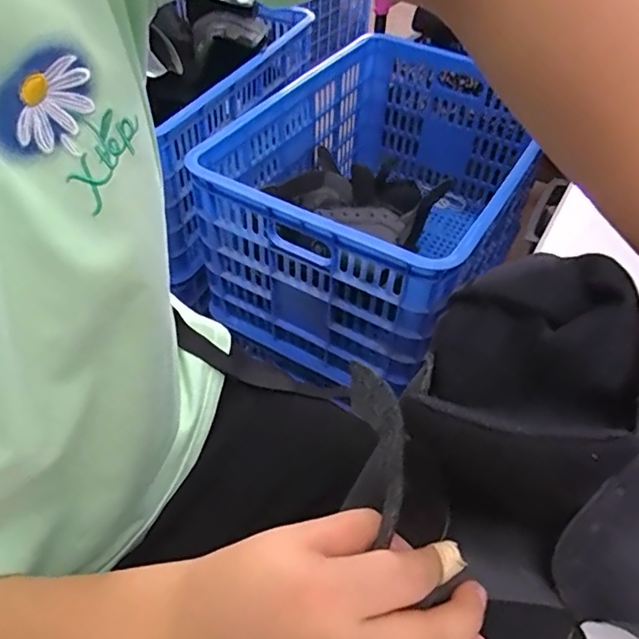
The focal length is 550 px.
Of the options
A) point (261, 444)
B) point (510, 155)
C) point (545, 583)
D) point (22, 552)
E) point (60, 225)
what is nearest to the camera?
point (60, 225)

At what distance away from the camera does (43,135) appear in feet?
0.678

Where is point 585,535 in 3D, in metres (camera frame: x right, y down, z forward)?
(0.120, 0.098, 0.246)

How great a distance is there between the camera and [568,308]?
0.245 meters

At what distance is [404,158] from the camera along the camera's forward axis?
1.138 m

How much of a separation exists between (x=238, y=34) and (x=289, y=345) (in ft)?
1.873

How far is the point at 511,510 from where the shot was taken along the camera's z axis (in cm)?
25.4

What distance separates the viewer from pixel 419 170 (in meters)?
1.138

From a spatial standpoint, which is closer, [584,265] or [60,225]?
[60,225]

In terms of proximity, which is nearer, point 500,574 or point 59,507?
point 500,574

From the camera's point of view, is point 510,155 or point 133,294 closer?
point 133,294

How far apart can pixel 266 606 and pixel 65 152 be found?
0.662 feet

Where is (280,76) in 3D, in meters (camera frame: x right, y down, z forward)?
(-0.075, -0.465, 1.044)

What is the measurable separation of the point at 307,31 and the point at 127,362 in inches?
38.78

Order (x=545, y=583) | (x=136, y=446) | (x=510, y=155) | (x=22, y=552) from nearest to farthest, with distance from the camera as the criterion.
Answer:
(x=545, y=583) → (x=22, y=552) → (x=136, y=446) → (x=510, y=155)

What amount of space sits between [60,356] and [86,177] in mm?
83

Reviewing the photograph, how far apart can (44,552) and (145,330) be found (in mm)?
136

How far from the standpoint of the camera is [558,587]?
9.73 inches

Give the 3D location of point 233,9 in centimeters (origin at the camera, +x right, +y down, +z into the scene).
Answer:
(-16.1, -57.7, 101.5)

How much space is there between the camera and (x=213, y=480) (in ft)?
1.759

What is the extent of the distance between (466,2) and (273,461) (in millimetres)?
426

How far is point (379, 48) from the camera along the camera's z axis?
103.9 cm

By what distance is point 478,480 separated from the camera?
258mm
